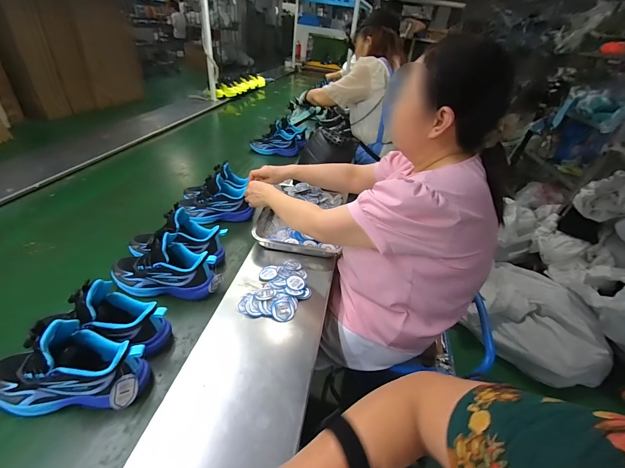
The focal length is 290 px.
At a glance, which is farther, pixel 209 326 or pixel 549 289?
pixel 549 289

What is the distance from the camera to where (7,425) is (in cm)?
45.9

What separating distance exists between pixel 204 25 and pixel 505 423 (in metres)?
2.160

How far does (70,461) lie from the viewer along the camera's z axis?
42.5 centimetres

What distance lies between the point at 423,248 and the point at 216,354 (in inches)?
17.69

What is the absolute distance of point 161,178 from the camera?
1542 millimetres

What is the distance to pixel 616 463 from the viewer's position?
13.9 cm

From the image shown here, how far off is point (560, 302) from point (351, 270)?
1.283 metres

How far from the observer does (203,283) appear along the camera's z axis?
0.666 meters

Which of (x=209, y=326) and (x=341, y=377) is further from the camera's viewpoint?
(x=341, y=377)

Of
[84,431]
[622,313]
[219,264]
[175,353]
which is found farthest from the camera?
[622,313]

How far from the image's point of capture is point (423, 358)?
0.796m

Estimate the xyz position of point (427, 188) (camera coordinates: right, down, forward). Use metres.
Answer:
(0.206, -0.082, 0.522)

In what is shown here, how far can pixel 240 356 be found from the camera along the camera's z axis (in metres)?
0.561

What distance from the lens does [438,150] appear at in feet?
1.884

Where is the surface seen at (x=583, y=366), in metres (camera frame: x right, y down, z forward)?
(1.097, 0.538, 1.174)

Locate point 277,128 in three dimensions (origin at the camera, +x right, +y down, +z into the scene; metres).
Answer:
(-0.161, -0.489, 1.343)

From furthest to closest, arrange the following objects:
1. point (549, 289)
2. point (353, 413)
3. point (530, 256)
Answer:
point (530, 256) > point (549, 289) > point (353, 413)

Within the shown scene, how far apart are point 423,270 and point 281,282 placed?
32.4 centimetres

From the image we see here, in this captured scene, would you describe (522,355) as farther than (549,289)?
No

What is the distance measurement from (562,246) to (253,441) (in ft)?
6.075

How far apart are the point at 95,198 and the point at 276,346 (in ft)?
3.126

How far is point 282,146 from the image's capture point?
53.56 inches
